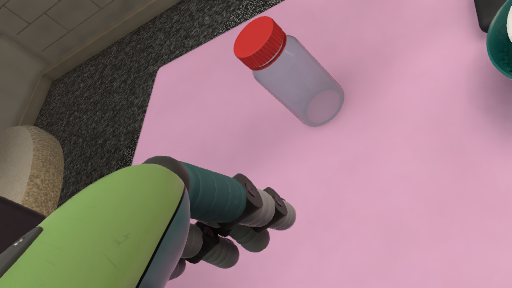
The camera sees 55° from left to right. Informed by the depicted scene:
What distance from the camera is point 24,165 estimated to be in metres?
1.424

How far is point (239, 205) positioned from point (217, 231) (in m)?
0.049

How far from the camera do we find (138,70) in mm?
2833

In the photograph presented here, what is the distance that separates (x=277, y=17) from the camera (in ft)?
2.368

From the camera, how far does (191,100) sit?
29.99 inches

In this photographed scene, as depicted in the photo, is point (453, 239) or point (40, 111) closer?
point (453, 239)

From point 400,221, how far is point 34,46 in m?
3.794

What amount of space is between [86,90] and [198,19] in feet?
3.337

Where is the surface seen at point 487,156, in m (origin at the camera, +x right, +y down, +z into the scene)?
(0.194, 0.010, 0.409)

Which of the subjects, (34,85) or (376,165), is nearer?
(376,165)

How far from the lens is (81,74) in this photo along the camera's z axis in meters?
3.412

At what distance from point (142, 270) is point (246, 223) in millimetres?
91

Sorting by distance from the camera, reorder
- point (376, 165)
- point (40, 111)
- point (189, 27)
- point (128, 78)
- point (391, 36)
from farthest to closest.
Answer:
1. point (40, 111)
2. point (128, 78)
3. point (189, 27)
4. point (391, 36)
5. point (376, 165)

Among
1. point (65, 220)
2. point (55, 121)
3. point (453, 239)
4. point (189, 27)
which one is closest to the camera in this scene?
point (65, 220)

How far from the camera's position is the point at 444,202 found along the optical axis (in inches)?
16.28

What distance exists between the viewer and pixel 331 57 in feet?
1.966

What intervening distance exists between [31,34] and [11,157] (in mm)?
2373

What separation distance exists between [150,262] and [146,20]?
3162 millimetres

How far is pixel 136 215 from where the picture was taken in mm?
111

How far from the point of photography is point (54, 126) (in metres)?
3.249

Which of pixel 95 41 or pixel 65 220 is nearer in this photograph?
pixel 65 220

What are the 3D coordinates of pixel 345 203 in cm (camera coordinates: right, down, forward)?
(8.8, 5.8, 47.8)

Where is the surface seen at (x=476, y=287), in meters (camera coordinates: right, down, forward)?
(0.164, 0.107, 0.364)
